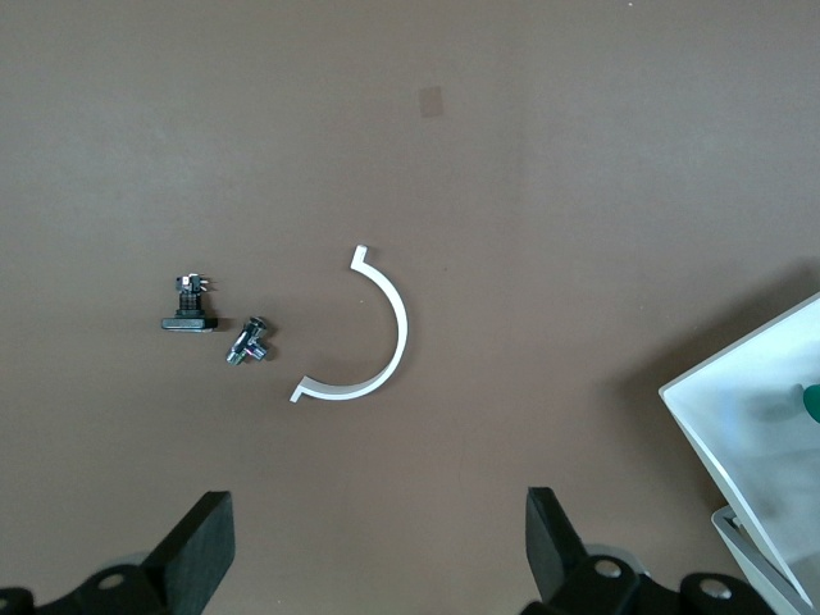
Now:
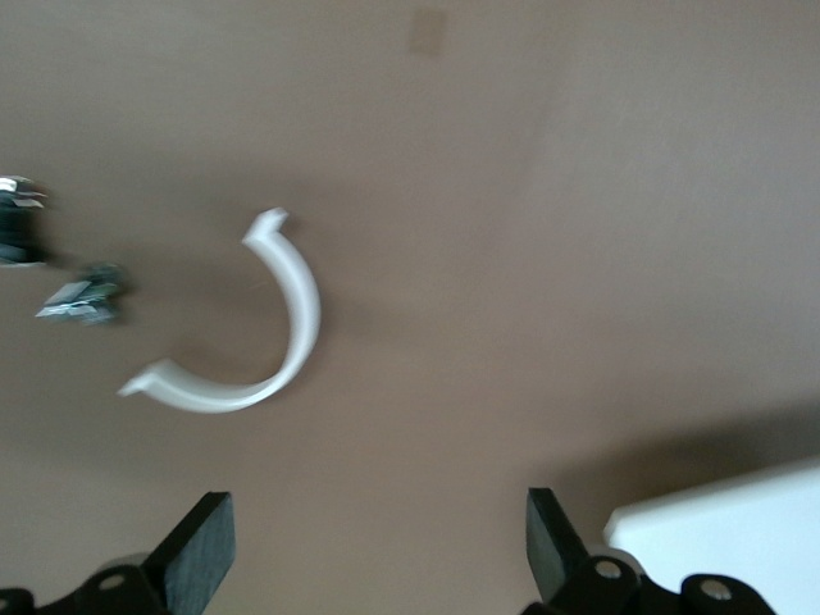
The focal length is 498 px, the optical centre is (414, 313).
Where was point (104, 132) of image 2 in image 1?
[240, 229]
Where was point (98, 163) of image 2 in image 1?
[239, 250]
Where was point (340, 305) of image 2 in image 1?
[421, 299]
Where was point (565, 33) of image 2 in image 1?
[519, 75]
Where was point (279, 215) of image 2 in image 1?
[362, 250]
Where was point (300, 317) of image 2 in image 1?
[395, 316]
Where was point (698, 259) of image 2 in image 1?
[663, 190]
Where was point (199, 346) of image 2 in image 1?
[330, 358]
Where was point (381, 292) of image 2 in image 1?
[447, 281]
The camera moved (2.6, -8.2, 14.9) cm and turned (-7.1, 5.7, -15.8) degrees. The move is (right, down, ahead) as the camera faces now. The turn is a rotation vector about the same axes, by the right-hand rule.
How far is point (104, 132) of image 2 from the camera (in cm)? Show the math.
In image 1: (240, 229)
Lens distortion: small
Without the rotation = (240, 229) rotated by (7.1, -5.7, 15.8) degrees = (216, 104)
Disparity in x = 216 - 104 = 112 px
Pixels from centre = 216 - 414 = -198 px
Depth = (focal length * move right - pixels from centre * move ahead) / disparity = (498 * 2.6 - (-198) * 14.9) / 112 = (1294.8 - (-2950.2)) / 112 = 4245 / 112 = 37.9 cm
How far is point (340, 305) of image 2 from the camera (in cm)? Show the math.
In image 1: (421, 299)
Lens distortion: small
Without the rotation = (421, 299) rotated by (7.1, -5.7, 15.8) degrees = (384, 233)
Disparity in y = 233 - 305 = -72 px
Pixels from centre = 233 - 313 = -80 px
Depth = (focal length * move down - pixels from centre * move ahead) / disparity = (498 * (-8.2) - (-80) * 14.9) / (-72) = (-4083.6 - (-1192)) / (-72) = -2891.6 / (-72) = 40.2 cm
